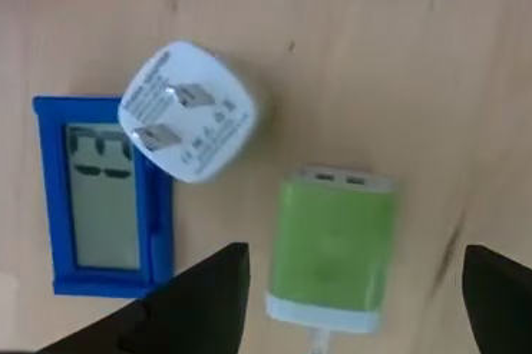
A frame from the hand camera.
**Question:** On screen, must the white plug move down or up to reach the green charger? Format: JSON
**Answer:** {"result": "down"}

**Question:** Looking at this image, is the white plug placed to the right or the left of the green charger? Format: JSON
**Answer:** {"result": "left"}

